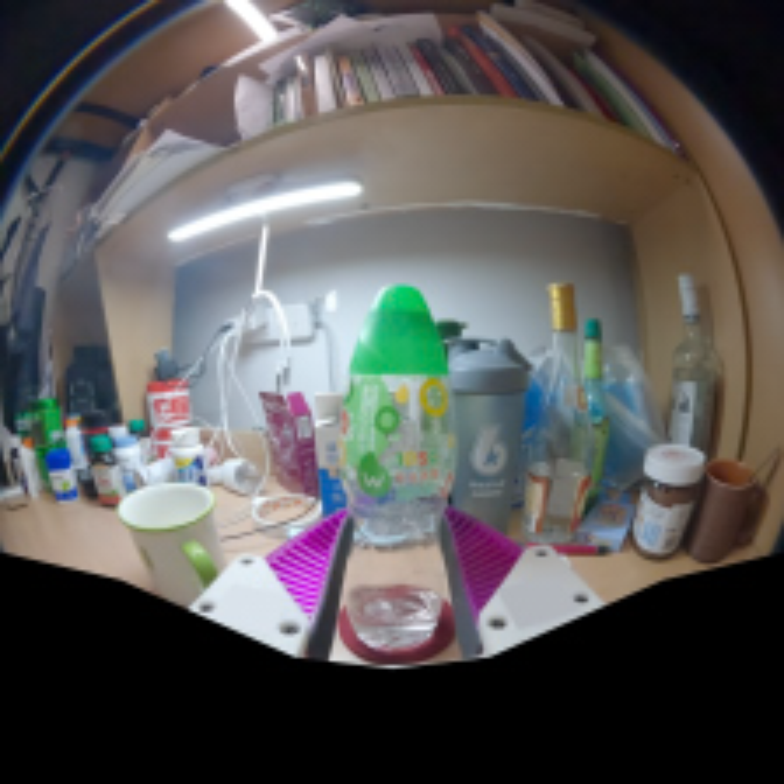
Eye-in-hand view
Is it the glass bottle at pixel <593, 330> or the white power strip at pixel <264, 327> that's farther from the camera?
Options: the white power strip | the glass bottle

the white power strip

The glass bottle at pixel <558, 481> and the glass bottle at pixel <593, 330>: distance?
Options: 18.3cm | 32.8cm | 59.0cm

18.3cm

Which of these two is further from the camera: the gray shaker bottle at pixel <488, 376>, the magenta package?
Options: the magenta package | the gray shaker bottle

the magenta package

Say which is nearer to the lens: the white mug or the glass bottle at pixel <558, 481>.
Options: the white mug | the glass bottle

the white mug

